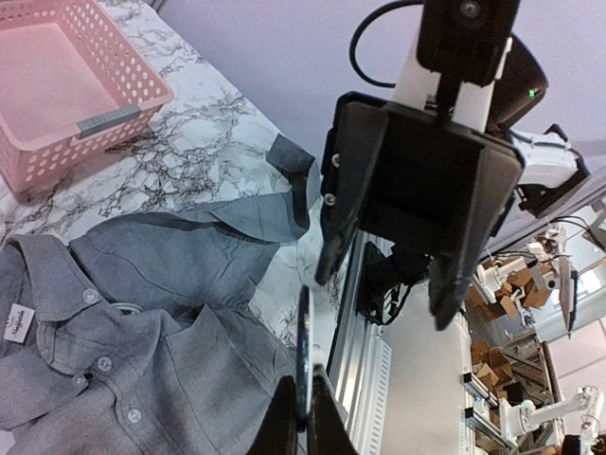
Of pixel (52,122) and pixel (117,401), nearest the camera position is pixel (117,401).
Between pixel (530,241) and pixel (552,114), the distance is three hundred thirty-two millimetres.
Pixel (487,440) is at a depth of seven hundred eleven millimetres.
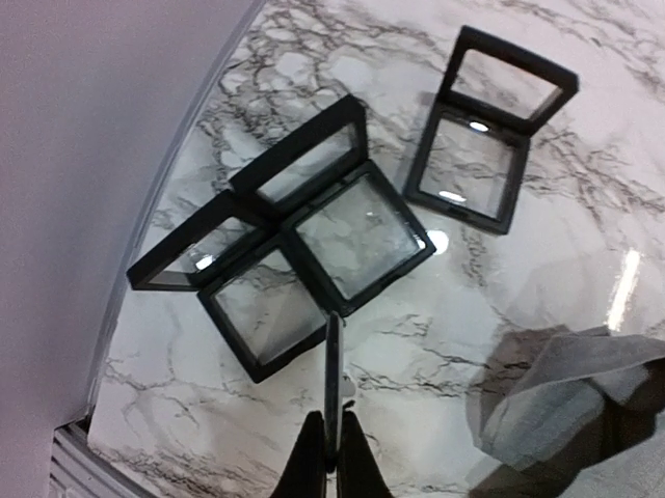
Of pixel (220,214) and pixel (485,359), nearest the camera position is pixel (220,214).
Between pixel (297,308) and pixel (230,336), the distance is forty-six millimetres.
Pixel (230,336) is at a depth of two hundred ten millimetres.
